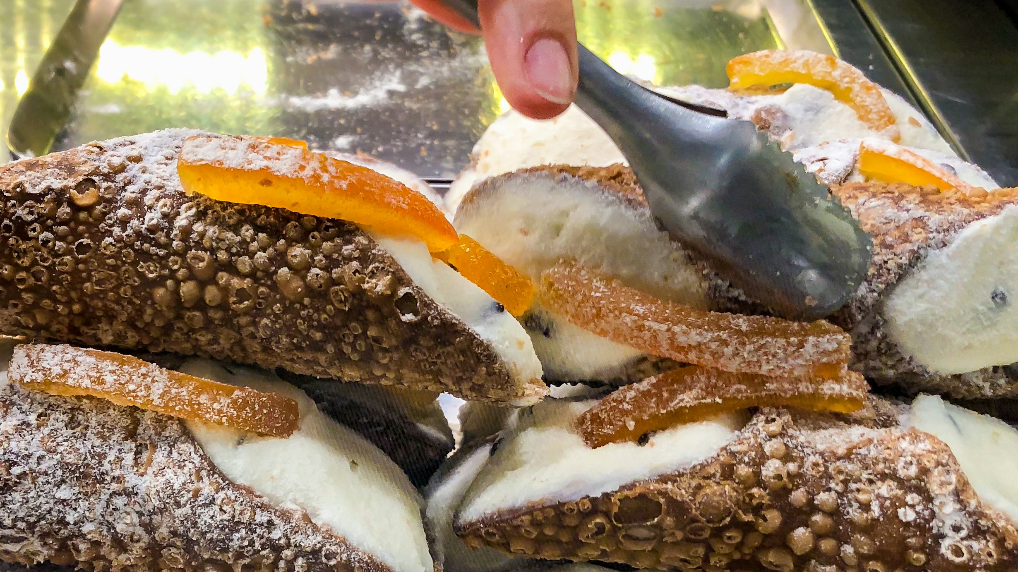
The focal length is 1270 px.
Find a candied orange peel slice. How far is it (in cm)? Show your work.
Position in the image: (692, 327)
Edges: (540, 292), (845, 365)
Apparent span = sqrt((845 - 540)**2 + (365 - 292)**2) = 314 px
Actual span ~ 6.2 cm
Distance from the camera = focal length * actual span / apparent span = 1270 * 6.2 / 314 = 25.1 cm
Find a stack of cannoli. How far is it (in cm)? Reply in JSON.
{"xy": [567, 520], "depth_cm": 24.8}
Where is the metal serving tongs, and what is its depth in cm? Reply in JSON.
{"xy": [689, 161], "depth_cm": 25.3}
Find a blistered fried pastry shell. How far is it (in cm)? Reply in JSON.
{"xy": [162, 278], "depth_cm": 25.0}
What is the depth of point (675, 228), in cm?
25.9
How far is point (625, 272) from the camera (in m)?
0.267
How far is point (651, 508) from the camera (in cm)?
24.4
